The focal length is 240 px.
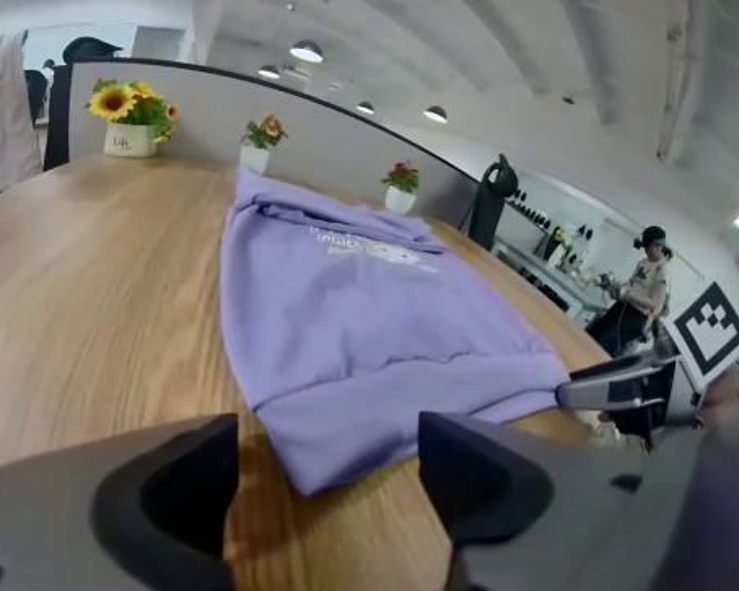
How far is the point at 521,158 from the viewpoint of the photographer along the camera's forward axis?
438.2 centimetres

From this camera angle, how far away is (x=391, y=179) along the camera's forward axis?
708 millimetres

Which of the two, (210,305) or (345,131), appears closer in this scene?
(210,305)

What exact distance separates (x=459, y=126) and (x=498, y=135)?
3.211 feet

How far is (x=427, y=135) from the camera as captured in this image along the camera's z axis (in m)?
5.650

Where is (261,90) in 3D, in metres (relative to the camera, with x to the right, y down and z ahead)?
(-0.282, -0.584, 0.522)

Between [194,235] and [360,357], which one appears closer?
[360,357]

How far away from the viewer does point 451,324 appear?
0.831ft

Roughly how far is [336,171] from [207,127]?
44.5 centimetres

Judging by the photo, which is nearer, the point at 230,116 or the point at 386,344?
the point at 386,344

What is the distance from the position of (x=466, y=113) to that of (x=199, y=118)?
6.303 meters

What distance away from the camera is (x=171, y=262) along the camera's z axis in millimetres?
163

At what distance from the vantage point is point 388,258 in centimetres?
35.4

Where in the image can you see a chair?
[36, 96]

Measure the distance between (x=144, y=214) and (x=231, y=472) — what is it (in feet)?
0.970

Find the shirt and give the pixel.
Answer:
[329, 443]

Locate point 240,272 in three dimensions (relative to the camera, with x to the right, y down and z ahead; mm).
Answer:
(-106, -19, 183)

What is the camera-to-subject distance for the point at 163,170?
1.122 feet

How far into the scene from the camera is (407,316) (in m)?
0.233
